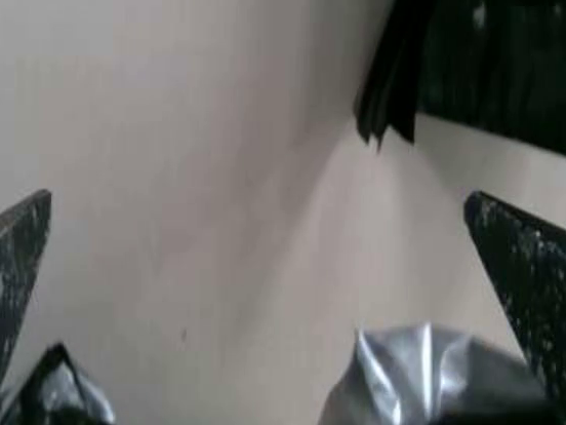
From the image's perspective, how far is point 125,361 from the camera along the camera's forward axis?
51.5 centimetres

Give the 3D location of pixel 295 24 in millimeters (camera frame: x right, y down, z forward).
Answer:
(10, -122, 436)

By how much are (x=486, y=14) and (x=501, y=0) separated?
12 mm

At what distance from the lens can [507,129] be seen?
0.44m

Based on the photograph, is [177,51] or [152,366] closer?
[177,51]

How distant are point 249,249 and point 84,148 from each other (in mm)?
174

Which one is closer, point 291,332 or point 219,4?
point 219,4

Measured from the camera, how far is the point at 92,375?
0.51 metres

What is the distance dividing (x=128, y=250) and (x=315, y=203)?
184 mm

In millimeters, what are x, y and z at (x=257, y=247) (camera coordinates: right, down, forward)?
(-26, 26, 498)

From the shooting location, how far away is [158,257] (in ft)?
1.58

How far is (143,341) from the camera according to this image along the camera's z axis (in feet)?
1.68

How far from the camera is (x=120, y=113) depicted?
43.1 centimetres

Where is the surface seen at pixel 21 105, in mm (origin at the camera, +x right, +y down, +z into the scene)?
(-230, -71, 412)

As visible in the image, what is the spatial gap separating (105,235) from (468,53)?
0.34 metres

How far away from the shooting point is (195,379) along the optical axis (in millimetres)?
538

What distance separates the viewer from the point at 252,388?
1.814ft

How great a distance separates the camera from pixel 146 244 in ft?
1.56

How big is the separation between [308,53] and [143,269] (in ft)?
0.72

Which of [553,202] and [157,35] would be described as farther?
[553,202]

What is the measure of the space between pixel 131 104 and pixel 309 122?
16.1cm
